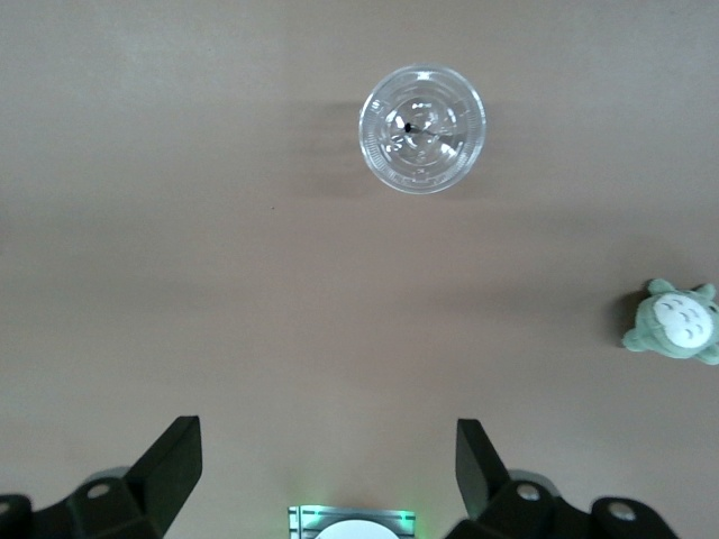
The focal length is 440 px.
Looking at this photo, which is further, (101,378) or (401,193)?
(101,378)

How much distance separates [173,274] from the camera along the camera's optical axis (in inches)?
21.51

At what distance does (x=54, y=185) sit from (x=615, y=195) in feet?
2.151

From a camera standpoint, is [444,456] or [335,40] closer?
[335,40]

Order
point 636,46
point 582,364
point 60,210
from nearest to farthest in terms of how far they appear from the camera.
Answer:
point 636,46
point 60,210
point 582,364

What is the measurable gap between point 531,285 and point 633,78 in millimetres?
247

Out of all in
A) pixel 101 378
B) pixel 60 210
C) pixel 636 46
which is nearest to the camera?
pixel 636 46

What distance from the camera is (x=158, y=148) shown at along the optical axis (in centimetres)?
49.4

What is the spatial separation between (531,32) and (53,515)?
51.6 cm

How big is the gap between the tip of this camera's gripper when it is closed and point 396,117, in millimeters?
256

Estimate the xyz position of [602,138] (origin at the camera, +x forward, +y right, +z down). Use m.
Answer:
(0.471, 0.263, -0.145)

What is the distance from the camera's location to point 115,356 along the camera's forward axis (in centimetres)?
59.1

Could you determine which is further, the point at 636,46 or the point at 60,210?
the point at 60,210

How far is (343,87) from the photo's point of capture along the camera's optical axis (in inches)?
18.28

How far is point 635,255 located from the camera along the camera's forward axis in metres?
0.514

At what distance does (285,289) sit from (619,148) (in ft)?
1.367

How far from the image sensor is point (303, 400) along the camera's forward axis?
23.73 inches

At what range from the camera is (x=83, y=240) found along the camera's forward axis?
536mm

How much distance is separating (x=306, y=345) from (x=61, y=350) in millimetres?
341

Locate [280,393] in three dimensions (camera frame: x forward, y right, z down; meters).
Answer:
(0.600, -0.113, 0.169)

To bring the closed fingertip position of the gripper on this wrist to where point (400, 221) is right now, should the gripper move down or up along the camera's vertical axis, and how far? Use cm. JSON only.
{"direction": "up", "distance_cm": 11.8}

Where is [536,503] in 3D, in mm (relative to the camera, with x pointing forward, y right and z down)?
(100, 40, 54)

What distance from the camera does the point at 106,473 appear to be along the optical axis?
0.664 meters

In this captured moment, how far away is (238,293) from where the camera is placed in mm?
552

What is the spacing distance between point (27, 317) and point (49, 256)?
0.101 metres

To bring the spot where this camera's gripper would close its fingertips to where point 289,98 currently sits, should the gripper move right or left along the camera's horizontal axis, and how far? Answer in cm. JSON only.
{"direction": "left", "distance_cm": 6.8}

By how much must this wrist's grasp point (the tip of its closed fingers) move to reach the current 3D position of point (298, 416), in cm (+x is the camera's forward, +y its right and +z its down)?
(44.9, -8.0, 14.5)
